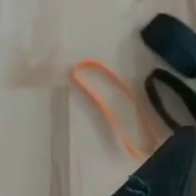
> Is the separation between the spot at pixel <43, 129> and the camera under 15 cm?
no
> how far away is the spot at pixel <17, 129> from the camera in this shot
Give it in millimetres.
260 mm
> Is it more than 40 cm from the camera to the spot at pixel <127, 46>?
no
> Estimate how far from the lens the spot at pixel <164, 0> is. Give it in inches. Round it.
12 in
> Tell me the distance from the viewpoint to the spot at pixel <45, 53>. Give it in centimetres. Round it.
28 cm
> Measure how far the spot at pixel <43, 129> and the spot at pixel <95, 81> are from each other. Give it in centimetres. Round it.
4 cm
